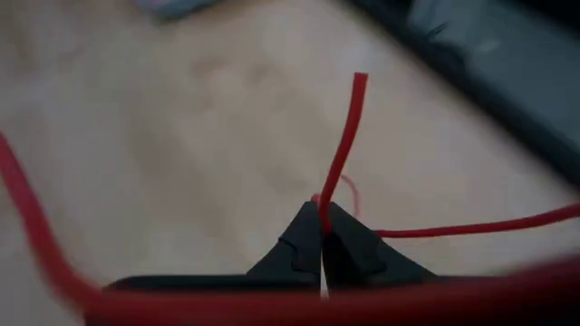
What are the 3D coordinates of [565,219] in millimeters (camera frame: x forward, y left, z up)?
(239, -224, -45)

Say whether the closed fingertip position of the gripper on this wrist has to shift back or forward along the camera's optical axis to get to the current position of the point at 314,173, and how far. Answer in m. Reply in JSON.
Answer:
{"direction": "forward", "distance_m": 0.148}

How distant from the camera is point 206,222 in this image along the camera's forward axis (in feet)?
0.777

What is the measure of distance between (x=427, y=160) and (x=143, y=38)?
0.331 meters

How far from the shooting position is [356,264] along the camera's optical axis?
2.49 inches

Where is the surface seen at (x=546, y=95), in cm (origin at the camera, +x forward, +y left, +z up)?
(31.0, -27.1, 7.4)

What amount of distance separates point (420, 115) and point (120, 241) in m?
0.287

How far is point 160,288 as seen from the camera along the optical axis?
0.113 ft

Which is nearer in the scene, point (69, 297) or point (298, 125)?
point (69, 297)

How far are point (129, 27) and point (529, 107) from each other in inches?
17.19

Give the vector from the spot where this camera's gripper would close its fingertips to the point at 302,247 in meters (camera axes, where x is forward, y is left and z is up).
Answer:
(-0.040, 0.008, -0.001)

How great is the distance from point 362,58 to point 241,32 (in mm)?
142

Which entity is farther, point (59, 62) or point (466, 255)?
point (59, 62)

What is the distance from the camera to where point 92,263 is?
0.726 ft

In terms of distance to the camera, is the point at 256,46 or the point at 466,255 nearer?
the point at 466,255

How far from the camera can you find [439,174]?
25.7cm

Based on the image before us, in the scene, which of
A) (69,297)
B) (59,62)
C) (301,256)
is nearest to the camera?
(301,256)

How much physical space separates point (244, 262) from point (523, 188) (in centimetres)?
24.3

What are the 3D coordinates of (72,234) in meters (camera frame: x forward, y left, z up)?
(0.231, 0.175, -0.056)

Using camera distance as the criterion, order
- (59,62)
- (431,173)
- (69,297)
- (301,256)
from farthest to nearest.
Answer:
(59,62)
(431,173)
(69,297)
(301,256)

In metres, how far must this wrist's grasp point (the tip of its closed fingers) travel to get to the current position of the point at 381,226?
0.144

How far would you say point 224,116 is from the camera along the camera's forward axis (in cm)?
28.5

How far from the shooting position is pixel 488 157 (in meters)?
0.266

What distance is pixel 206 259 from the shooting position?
22.3 cm

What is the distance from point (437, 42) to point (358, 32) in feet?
0.285

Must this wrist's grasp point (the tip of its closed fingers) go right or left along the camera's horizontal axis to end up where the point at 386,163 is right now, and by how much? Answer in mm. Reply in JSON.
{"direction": "right", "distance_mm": 73}

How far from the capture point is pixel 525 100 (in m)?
0.284
